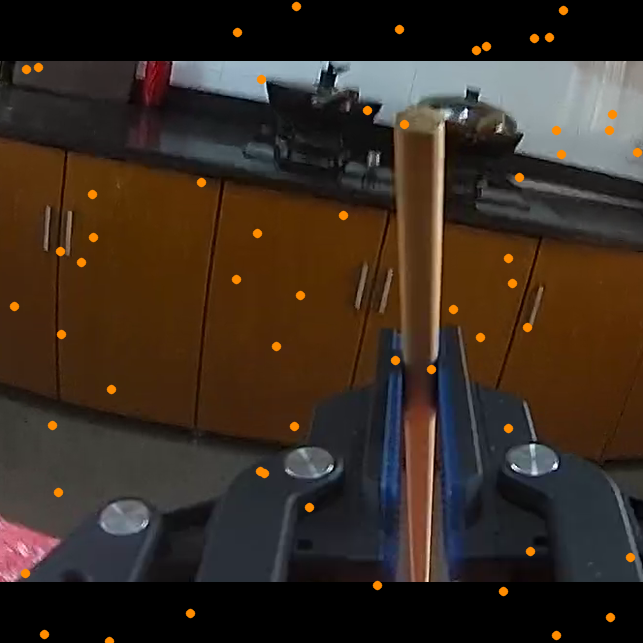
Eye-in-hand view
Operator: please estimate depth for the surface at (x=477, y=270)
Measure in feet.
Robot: 4.4 ft
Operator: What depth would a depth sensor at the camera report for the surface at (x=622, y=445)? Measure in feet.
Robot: 5.3 ft
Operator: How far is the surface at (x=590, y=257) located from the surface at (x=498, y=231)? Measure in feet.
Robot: 0.8 ft
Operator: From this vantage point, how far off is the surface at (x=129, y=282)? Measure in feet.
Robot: 4.4 ft
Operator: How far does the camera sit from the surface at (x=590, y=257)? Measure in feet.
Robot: 4.4 ft
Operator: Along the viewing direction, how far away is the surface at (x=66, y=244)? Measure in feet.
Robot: 4.3 ft
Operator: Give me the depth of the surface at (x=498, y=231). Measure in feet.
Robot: 4.3 ft
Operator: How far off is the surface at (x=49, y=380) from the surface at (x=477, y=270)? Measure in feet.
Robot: 3.7 ft
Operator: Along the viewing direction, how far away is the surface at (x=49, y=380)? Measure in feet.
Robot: 4.8 ft
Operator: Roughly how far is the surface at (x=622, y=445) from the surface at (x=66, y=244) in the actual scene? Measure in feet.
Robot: 5.3 ft
